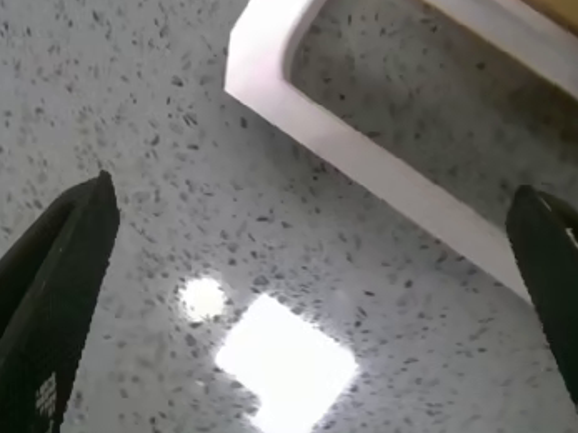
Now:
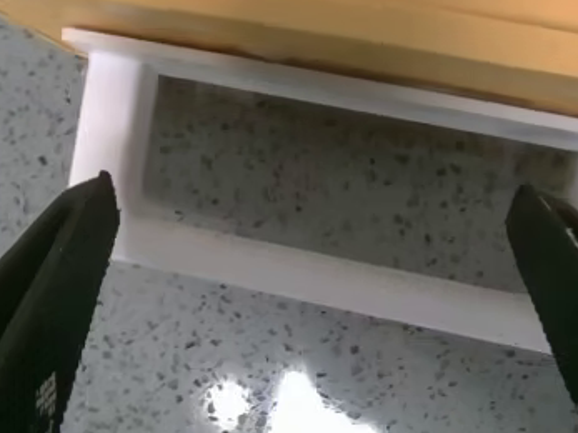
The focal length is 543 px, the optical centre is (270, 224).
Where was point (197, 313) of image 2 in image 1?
[282, 192]
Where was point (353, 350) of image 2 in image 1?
[407, 284]
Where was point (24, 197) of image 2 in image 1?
[165, 20]
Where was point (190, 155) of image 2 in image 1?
[337, 45]
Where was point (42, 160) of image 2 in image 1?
out of view
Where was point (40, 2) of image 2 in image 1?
out of view
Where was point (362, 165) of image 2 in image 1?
[493, 121]
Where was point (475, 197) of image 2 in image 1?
out of view
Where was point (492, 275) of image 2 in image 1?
hidden
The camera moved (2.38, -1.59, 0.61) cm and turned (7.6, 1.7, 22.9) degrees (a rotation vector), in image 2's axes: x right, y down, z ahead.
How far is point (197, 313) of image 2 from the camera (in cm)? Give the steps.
In image 1: (282, 192)
Lens distortion: small
Without the rotation = (282, 192) rotated by (-7.6, -1.7, -22.9) degrees = (267, 263)
Parallax in x = 267 − 197 = 70 px
Pixels from centre = 267 − 270 = -3 px
Depth = (focal length × move right − pixels from centre × move ahead) ÷ parallax = (543 × 2.38 − (-3) × 0.61) ÷ 70 = (1292.34 − (-1.83)) ÷ 70 = 1294.17 ÷ 70 = 18.5 cm
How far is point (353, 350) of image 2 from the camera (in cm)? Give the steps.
In image 1: (407, 284)
Lens distortion: small
Without the rotation = (407, 284) rotated by (-7.6, -1.7, -22.9) degrees = (419, 300)
Parallax in x = 419 − 353 = 66 px
Pixels from centre = 419 − 270 = 149 px
Depth = (focal length × move right − pixels from centre × move ahead) ÷ parallax = (543 × 2.38 − 149 × 0.61) ÷ 66 = (1292.34 − 90.89) ÷ 66 = 1201.45 ÷ 66 = 18.2 cm
